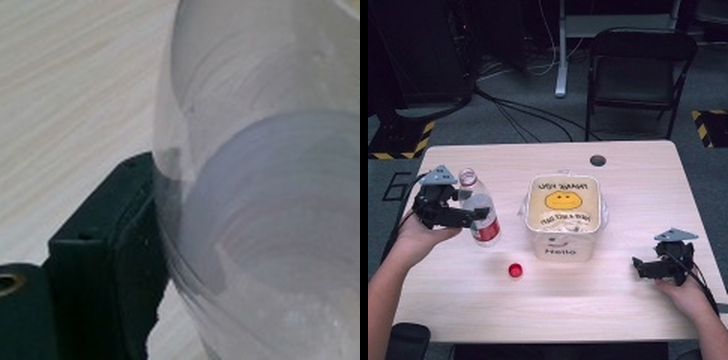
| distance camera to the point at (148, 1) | 425 mm |
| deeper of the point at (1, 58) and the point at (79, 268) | The point at (1, 58) |
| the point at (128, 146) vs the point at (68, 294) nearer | The point at (68, 294) |
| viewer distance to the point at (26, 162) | 356 mm |
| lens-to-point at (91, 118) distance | 367 mm |
